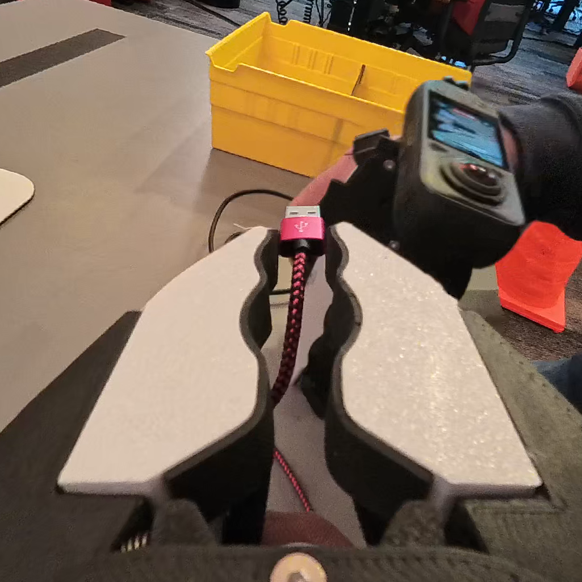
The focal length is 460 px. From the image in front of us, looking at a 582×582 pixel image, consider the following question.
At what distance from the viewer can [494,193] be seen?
0.157 metres

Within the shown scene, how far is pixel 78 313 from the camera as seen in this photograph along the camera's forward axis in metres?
0.313

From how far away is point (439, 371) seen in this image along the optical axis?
80 millimetres

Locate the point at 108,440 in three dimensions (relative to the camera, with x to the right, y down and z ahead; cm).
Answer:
(-2.7, 2.2, 7.0)

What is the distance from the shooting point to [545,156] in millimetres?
276

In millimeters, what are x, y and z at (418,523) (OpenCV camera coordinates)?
(16, 29, 59)

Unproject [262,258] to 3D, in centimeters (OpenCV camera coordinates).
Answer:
(-0.7, -0.8, 11.2)

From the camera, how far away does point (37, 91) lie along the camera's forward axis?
1.699 ft

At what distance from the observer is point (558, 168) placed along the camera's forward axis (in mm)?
280

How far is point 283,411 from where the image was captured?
0.957 ft

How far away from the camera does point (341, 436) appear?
7.2cm

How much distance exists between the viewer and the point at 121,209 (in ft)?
1.307
